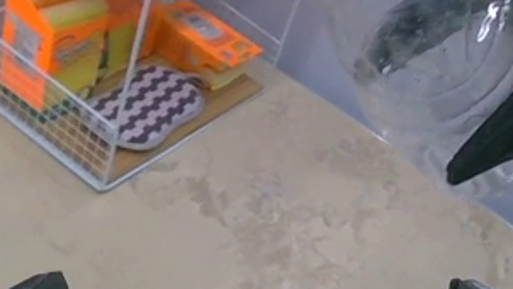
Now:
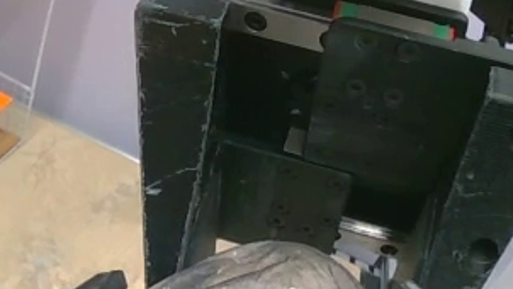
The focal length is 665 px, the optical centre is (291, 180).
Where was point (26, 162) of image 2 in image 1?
[265, 107]
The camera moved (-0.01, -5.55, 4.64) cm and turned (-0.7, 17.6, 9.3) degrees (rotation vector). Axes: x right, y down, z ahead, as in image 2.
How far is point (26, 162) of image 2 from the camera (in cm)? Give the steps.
In image 1: (265, 107)
Lens distortion: small
Without the rotation = (265, 107) rotated by (0.7, -17.6, -9.3) degrees = (38, 117)
Disparity in y = 117 − 162 = -45 px
Pixels from centre = 117 − 180 = -63 px
Depth = (focal length × move down − pixels from centre × move ahead) / disparity = (665 × (-5.55) − (-63) × 4.64) / (-45) = (-3690.75 − (-292.32)) / (-45) = -3398.43 / (-45) = 75.5 cm
